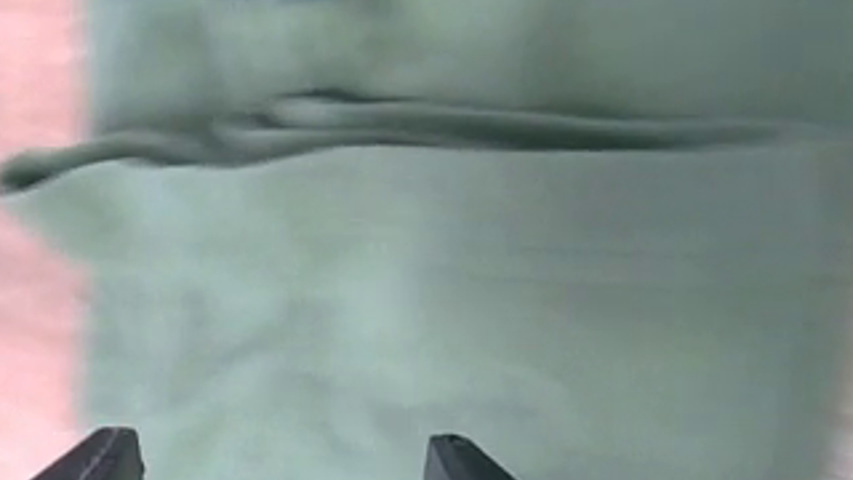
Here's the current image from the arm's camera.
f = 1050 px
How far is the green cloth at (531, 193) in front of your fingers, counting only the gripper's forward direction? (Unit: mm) 70 millimeters.
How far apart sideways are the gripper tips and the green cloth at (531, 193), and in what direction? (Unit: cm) 4.9 centimeters to the right.
